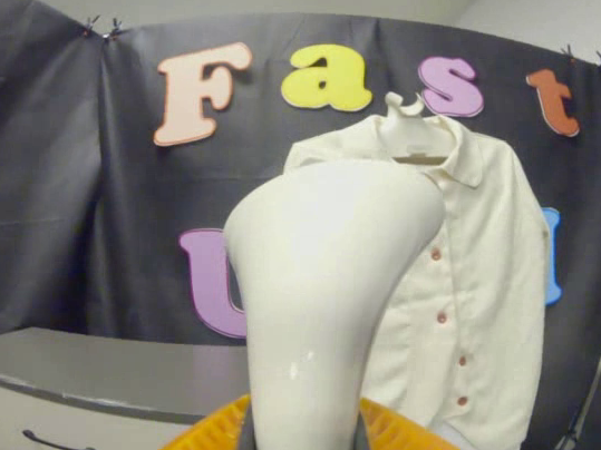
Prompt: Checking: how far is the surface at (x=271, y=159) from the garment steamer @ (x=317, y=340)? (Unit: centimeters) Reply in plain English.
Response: In the real scene, the surface at (x=271, y=159) and the garment steamer @ (x=317, y=340) are separated by 74 centimeters, point to point.

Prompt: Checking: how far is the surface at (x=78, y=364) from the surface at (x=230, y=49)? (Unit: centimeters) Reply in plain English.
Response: In the real scene, the surface at (x=78, y=364) and the surface at (x=230, y=49) are separated by 85 centimeters, point to point.

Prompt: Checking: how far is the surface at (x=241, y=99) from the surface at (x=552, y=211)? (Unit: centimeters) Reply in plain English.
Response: In the real scene, the surface at (x=241, y=99) and the surface at (x=552, y=211) are separated by 89 centimeters, point to point.

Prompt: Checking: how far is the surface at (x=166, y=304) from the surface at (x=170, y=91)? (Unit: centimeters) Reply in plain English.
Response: In the real scene, the surface at (x=166, y=304) and the surface at (x=170, y=91) are separated by 59 centimeters, point to point.

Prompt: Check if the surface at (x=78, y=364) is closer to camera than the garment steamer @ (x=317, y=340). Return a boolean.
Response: False

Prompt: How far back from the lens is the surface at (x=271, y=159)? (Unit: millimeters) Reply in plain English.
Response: The surface at (x=271, y=159) sits 810 millimeters from the camera.

